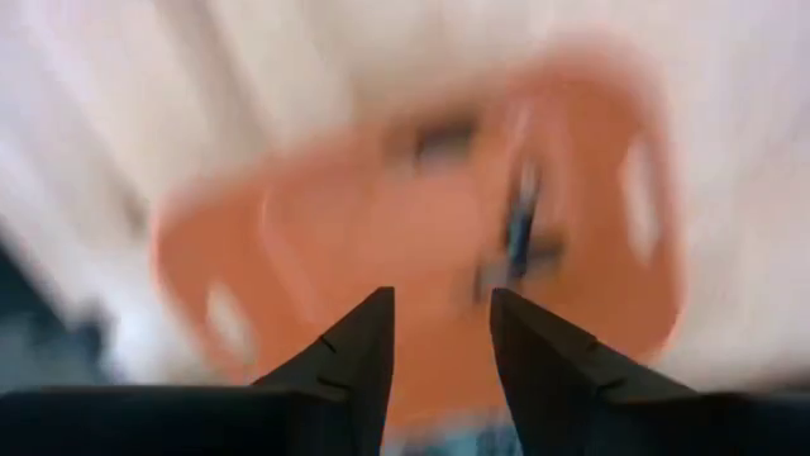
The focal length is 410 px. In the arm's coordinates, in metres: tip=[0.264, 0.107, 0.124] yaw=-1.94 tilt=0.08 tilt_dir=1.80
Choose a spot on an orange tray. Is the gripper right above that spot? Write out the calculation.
Orange tray: at (379, 241)
Going straight down, the gripper lands at: (442, 174)
Error right in the picture ≈ -0.036 m
Error up in the picture ≈ -0.041 m
Picture right, in the arm's axes = (cos(yaw), sin(yaw)) = (cos(-1.94), sin(-1.94)) = (-0.361, -0.933)
Picture up, in the arm's axes = (-sin(yaw), cos(yaw)) = (0.933, -0.361)
Move = error right × picture right + error up × picture up = -0.036 × (-0.361, -0.933) + (-0.041) × (0.933, -0.361) = (-0.025, 0.048) m
Goal = tip + move = (0.264, 0.107) + (-0.025, 0.048) = (0.239, 0.155) m
Distance to move = √((-0.025)² + 0.048²) = 0.054 m
Lined up (within 0.02 m)? 0.054 ≥ 0.02, so no
